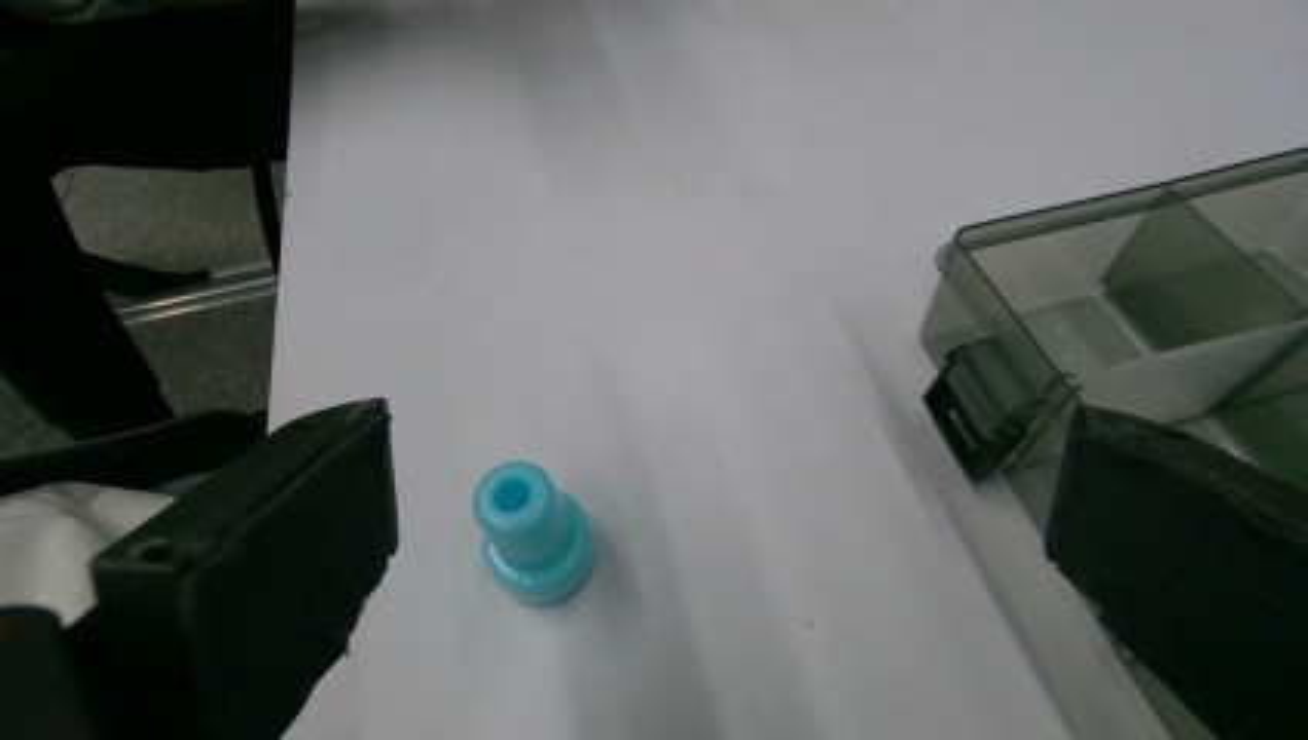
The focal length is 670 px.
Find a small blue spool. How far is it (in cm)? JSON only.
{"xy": [538, 547], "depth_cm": 14.5}
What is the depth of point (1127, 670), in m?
0.15
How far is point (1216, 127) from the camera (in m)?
0.26
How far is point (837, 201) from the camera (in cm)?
24.2
